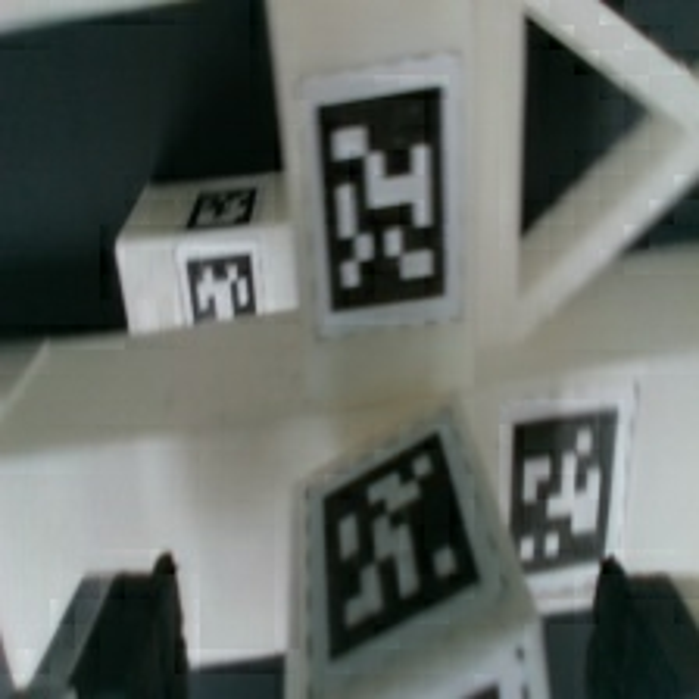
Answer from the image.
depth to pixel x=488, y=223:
0.087 m.
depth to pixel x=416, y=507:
0.072 m.
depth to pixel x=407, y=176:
0.077 m.
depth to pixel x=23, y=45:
0.159 m.
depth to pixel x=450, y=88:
0.075 m.
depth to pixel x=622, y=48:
0.083 m.
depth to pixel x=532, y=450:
0.092 m.
